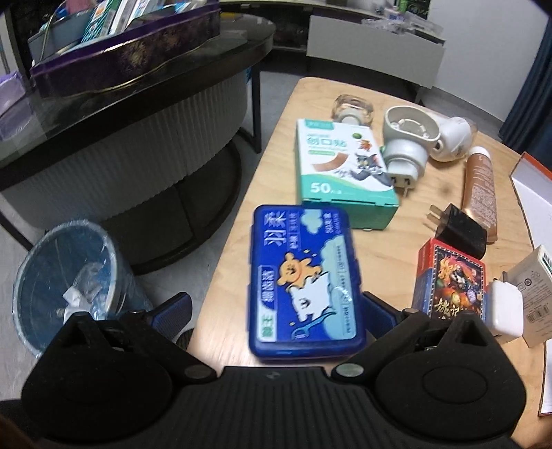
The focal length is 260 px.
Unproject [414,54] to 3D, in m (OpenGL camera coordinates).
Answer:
(0.597, 0.774, -0.772)

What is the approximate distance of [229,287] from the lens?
158mm

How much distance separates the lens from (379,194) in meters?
0.165

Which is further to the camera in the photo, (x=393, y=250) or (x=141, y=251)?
(x=141, y=251)

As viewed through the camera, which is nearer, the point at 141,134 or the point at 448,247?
the point at 448,247

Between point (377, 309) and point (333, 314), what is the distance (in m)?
0.022

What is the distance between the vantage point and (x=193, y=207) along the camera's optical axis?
513mm

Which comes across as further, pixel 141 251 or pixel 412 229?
pixel 141 251

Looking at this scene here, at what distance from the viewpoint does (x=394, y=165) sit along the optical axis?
0.194 metres

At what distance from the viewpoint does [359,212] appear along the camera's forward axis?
16.9 centimetres

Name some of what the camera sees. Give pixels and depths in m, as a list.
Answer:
- blue case [304,280]: 0.129 m

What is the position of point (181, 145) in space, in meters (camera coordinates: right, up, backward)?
(-0.141, 0.137, -0.355)

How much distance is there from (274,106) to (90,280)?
0.926 meters

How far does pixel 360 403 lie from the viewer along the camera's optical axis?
47 millimetres

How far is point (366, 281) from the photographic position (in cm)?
16.3

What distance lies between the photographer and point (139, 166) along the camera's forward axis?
32.0 centimetres

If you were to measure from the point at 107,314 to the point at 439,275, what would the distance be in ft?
1.093

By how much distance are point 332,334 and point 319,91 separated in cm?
31.7
